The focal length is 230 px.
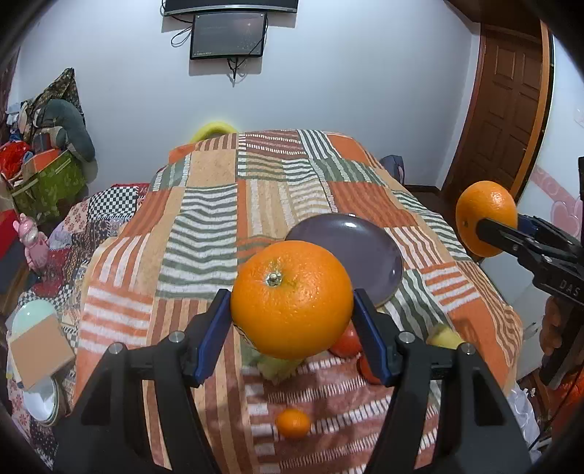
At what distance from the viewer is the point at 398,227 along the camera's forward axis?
0.425 metres

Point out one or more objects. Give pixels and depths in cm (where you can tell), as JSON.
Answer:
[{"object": "patchwork bedspread", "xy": [219, 204], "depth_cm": 45.0}, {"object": "wooden door", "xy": [507, 109]}, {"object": "large orange", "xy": [292, 314], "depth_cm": 8.8}, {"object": "purple plate", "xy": [365, 237], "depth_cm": 37.9}]

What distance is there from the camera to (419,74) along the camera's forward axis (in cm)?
118.9

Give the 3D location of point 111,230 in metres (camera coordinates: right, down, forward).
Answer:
(-0.607, -0.015, 0.570)

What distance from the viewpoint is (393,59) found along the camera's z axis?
1097 millimetres

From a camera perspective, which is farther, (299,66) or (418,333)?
(299,66)

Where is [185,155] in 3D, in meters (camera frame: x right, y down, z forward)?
(-0.284, -0.212, 0.519)

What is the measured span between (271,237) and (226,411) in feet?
0.918

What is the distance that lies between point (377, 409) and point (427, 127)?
81.66 inches

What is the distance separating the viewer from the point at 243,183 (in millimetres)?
493

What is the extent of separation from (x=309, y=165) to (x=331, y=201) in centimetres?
15.7

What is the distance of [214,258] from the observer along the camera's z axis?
341 mm

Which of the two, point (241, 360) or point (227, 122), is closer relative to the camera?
point (241, 360)

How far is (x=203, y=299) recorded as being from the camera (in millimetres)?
282

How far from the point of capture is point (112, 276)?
0.231 m

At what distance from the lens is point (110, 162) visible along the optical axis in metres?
1.050

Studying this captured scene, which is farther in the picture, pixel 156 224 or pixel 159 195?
pixel 159 195

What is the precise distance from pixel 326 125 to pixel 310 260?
1.480 meters
